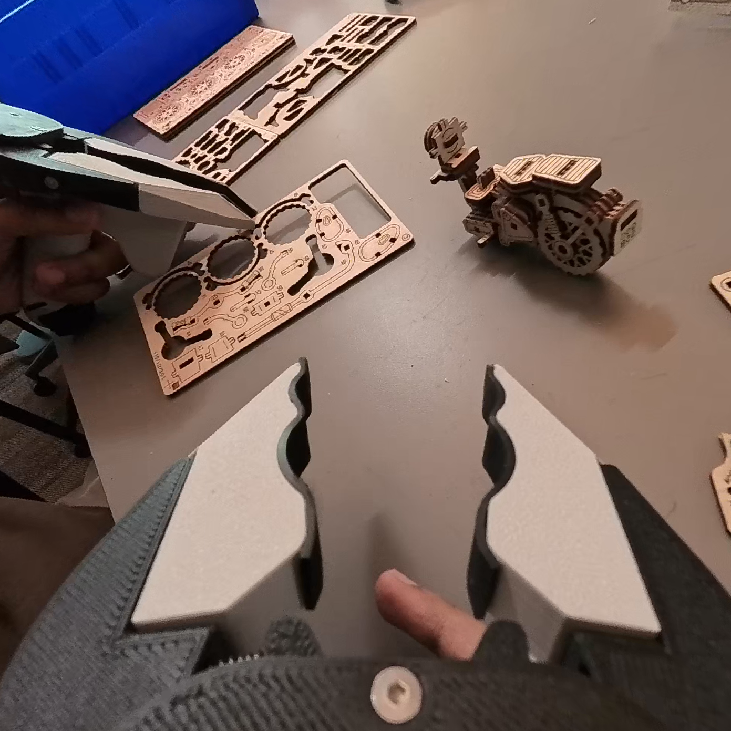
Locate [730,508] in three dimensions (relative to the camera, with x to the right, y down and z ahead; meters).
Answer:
(0.117, 0.046, 0.122)

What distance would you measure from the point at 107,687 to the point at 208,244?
299 millimetres

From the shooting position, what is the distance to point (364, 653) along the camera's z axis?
14.0 cm

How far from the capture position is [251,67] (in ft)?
1.49

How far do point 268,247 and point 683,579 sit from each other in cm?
27.1

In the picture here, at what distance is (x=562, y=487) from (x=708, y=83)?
0.28 metres

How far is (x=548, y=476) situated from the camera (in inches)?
3.22

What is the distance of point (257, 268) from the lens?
0.912ft

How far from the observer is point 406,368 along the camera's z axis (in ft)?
0.66

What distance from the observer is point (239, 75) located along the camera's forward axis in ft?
1.48

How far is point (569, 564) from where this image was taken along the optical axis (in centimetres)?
6.4

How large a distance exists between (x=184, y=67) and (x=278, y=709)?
0.63 metres

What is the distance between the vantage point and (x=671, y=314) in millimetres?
168

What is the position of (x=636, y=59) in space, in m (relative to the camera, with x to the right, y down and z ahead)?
(0.168, -0.185, 0.264)

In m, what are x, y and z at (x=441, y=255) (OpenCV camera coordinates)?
(0.043, -0.058, 0.233)

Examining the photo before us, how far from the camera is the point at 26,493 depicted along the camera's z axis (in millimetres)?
443

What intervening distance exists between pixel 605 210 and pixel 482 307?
64 millimetres
